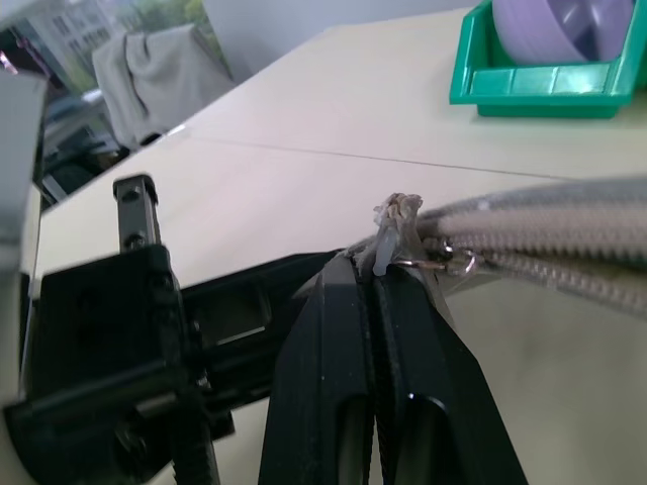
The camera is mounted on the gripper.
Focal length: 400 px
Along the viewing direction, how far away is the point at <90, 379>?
The point at <90, 379> sits about 81 millimetres away.
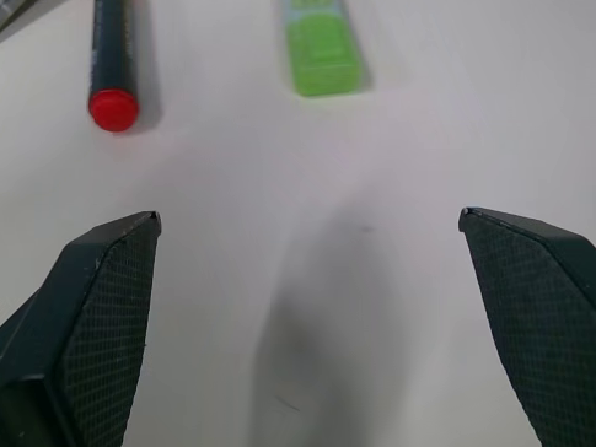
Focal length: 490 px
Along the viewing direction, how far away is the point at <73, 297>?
The point at <73, 297> sits about 63 millimetres away.
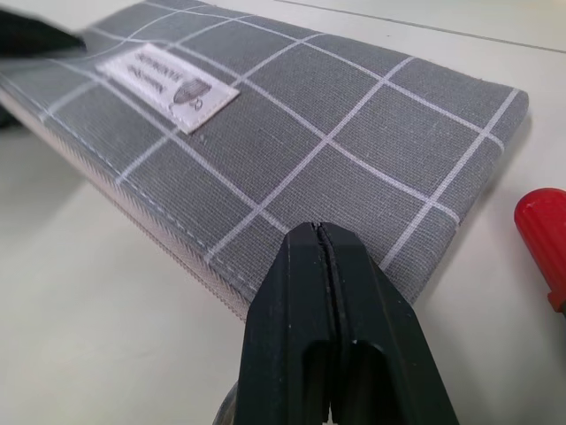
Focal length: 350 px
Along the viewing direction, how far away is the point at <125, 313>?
The point at <125, 313> sits about 121 millimetres away.
